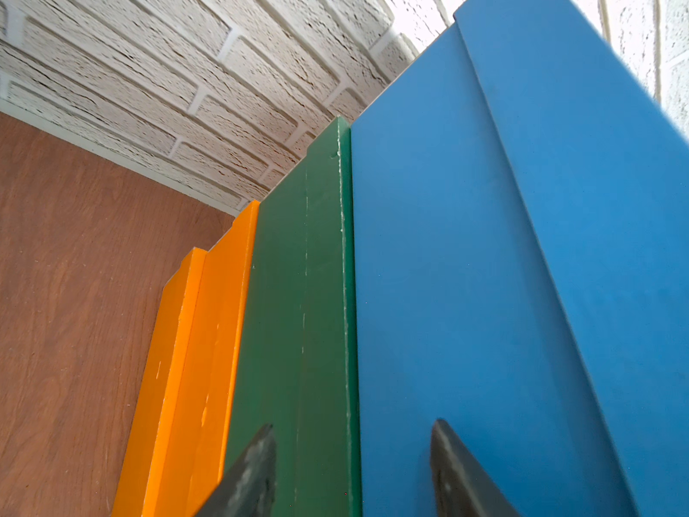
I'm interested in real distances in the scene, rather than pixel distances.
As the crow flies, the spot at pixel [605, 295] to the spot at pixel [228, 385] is 0.218 m.
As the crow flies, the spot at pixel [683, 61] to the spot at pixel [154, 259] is 0.787 m.
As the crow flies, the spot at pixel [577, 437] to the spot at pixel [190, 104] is 0.514 m.
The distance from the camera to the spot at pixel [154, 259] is 0.432 m.
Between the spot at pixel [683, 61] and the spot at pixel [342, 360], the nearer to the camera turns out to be the spot at pixel [342, 360].
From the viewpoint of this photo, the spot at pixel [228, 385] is 0.210 m away.
